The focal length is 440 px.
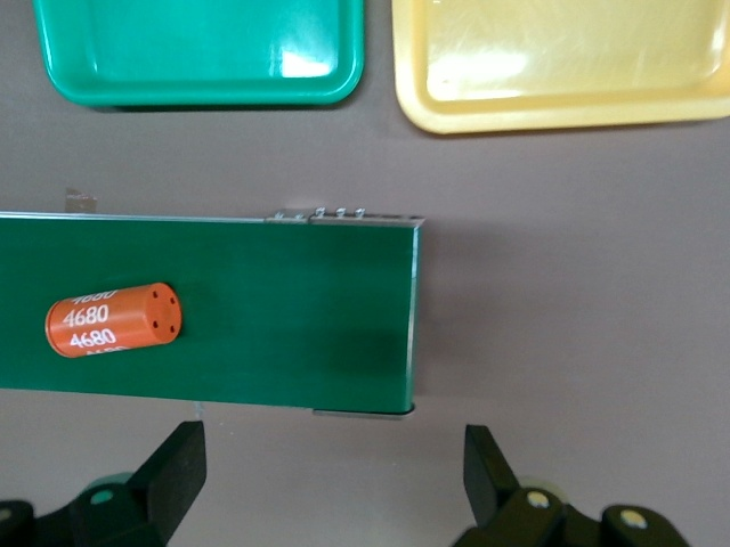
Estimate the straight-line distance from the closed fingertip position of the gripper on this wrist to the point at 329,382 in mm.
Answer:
188

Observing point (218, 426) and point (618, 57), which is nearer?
point (618, 57)

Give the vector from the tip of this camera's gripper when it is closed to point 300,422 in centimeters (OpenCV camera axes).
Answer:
(-5.7, 8.7, 27.7)

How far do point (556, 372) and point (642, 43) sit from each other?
27.5 cm

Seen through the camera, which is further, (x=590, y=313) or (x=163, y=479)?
(x=590, y=313)

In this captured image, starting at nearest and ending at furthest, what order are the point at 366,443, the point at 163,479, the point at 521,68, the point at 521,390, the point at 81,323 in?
the point at 163,479, the point at 81,323, the point at 521,68, the point at 521,390, the point at 366,443

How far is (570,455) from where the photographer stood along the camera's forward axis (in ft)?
1.39

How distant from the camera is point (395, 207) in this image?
377 mm

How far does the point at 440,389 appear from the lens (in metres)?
0.42

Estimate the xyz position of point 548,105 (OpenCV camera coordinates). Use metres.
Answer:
(0.136, -0.129, 0.332)

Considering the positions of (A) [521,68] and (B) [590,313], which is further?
(B) [590,313]

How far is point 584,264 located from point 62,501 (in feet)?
1.99

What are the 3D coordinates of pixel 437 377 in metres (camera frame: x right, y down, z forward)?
(0.065, 0.096, 0.415)

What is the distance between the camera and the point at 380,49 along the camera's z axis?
345mm

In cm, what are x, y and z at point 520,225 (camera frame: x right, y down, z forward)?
(12.9, -4.2, 37.1)

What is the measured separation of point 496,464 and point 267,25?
35.6cm

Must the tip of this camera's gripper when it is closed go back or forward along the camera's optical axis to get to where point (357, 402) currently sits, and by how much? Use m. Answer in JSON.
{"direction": "forward", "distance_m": 0.188}

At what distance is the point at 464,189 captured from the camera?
367 mm

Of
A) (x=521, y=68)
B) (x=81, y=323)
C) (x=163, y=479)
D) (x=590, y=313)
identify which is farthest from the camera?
(x=590, y=313)

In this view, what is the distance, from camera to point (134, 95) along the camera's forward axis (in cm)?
34.6

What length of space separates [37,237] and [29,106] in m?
0.13

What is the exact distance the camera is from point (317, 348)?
34.2cm

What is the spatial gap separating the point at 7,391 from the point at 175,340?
0.26 metres

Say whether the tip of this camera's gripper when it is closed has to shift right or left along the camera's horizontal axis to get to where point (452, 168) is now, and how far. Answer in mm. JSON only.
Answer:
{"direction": "right", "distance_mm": 80}

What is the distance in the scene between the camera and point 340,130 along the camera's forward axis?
0.36 m

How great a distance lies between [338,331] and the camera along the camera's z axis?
1.106 feet

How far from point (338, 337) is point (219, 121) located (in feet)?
0.68
